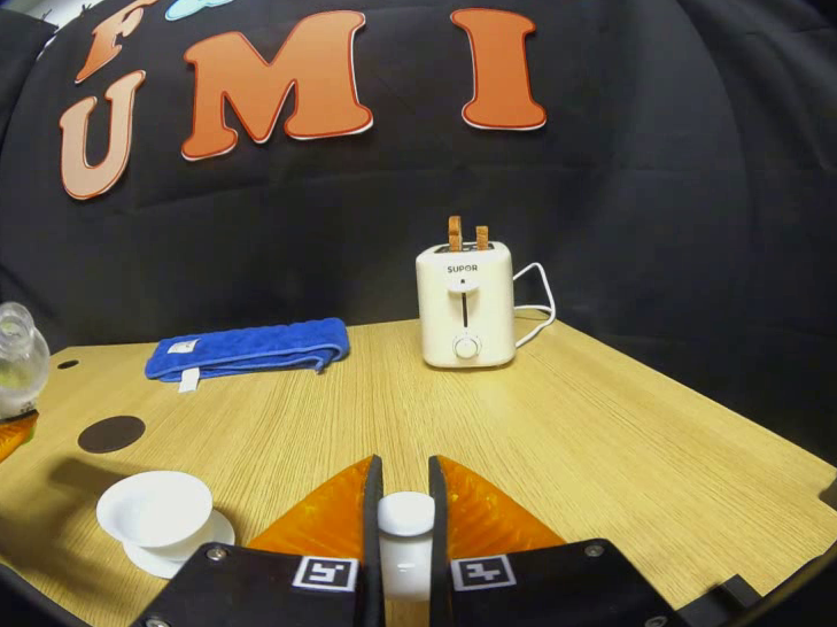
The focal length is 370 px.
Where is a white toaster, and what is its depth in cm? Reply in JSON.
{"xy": [466, 279], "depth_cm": 43.7}
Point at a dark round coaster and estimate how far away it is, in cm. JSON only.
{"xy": [114, 431], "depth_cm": 31.9}
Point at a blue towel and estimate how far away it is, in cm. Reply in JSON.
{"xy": [292, 345], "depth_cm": 56.0}
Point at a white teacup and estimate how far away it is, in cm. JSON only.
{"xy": [160, 517], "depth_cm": 13.1}
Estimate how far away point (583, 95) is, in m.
0.557
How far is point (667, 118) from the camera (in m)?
0.475
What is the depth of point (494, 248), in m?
0.481
